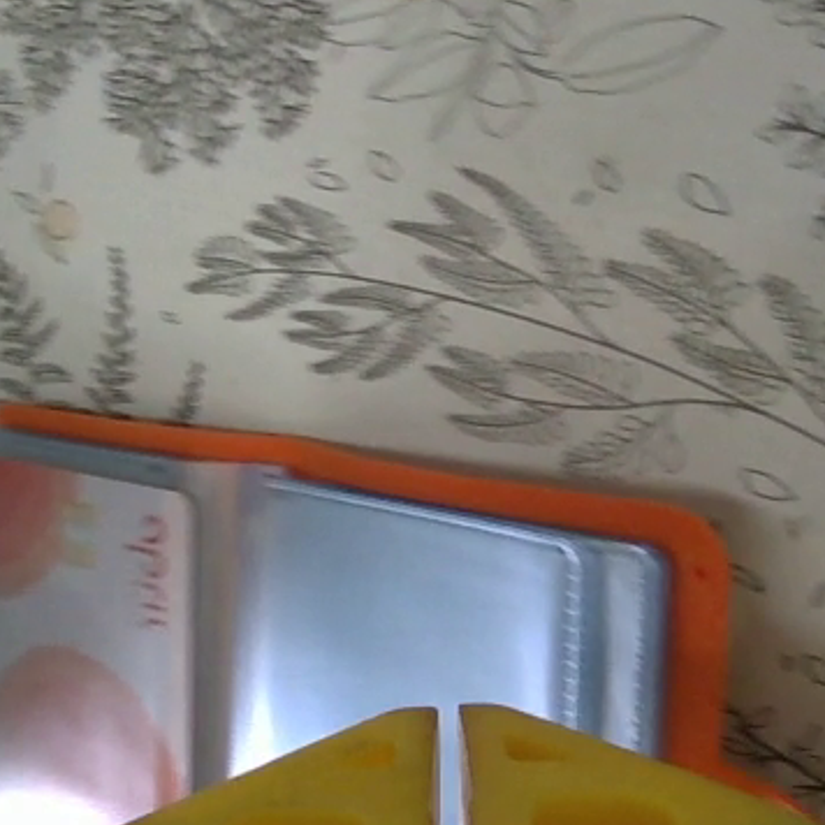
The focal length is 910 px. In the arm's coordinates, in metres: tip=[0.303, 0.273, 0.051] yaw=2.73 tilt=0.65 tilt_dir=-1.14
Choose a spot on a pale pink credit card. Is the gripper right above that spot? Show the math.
Pale pink credit card: pixel (89, 557)
Spot straight below the gripper: (557, 669)
Offset right in the image ≈ -0.084 m
Offset up in the image ≈ 0.009 m
Image right, in the arm's axes = (cos(yaw), sin(yaw)) = (cos(2.73), sin(2.73)) = (-0.916, 0.400)
Image up, in the arm's axes = (-sin(yaw), cos(yaw)) = (-0.400, -0.916)
Move = offset right * image right + offset up * image up = -0.084 * (-0.916, 0.400) + 0.009 * (-0.400, -0.916) = (0.073, -0.042) m
New position = tip + move = (0.303, 0.273) + (0.073, -0.042) = (0.376, 0.231) m
Distance to move = sqrt(0.073^2 + (-0.042)^2) = 0.084 m
Lined up (within 0.02 m)? 0.084 >= 0.02, so no
